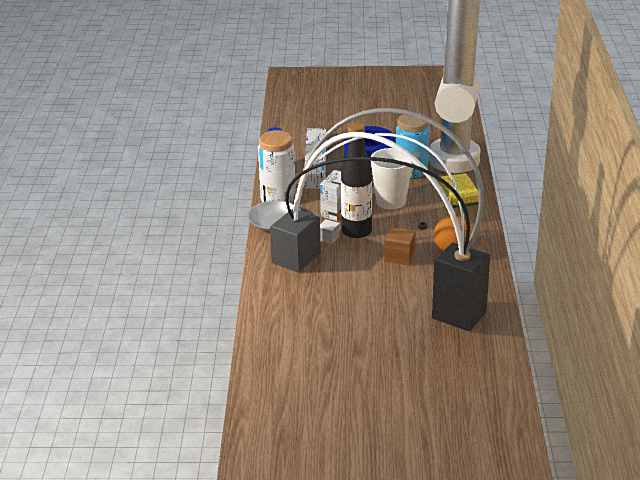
Query: What's the spatial distance between the jar at (276,166) and the bottle at (356,189) in feet?
Result: Looks like 0.6 ft.
Query: What is the depth value of point (452,144) in feet?
Result: Maybe 8.4 ft.
Query: Guess how far point (108,110) is from the lens. Answer in feet.
Result: Point (108,110) sits about 14.2 ft away.
Query: which of the jar at (276,166) and point (137,378) does the camera see from farther away
Result: I think point (137,378).
Query: how far between the box at (331,196) and the sponge at (464,189)
Answer in feet.
Result: Estimated: 0.9 ft.
Query: If I'm looking through this camera, how far away is the bottle at (356,189) in feet?
Result: Approximately 7.6 ft.
Query: Is point (365,231) less than 16 ft from the camera?
Result: Yes.
